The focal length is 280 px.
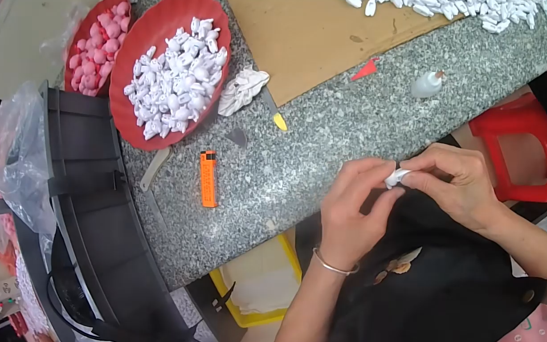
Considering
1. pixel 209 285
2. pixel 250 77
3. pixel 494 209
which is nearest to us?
pixel 494 209

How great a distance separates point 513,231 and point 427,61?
0.241 metres

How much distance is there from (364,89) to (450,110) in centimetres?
11.8

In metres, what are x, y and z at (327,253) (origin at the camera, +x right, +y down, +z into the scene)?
(0.057, 0.092, 0.290)

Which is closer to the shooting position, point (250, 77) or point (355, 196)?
point (355, 196)

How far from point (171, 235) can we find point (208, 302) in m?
0.896

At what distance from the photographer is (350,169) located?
0.274 metres

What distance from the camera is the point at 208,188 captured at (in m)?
0.390

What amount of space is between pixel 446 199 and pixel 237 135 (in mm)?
279

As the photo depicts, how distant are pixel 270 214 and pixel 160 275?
255mm

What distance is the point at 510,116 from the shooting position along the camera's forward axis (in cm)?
64.9

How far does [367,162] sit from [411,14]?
0.222 m

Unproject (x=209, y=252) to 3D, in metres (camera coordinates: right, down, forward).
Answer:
(-0.107, 0.127, 0.415)

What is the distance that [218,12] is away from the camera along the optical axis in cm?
35.8

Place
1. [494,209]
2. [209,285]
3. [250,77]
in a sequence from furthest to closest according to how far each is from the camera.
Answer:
[209,285], [250,77], [494,209]

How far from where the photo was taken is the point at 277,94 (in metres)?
0.360

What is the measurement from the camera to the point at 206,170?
0.390 metres

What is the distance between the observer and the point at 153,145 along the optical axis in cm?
41.3

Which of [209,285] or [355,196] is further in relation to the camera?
[209,285]

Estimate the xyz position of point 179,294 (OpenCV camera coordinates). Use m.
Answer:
(-0.540, 0.646, 1.309)

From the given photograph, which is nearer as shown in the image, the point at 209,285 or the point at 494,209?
the point at 494,209

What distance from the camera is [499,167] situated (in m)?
0.746

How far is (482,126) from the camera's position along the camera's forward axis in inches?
30.65
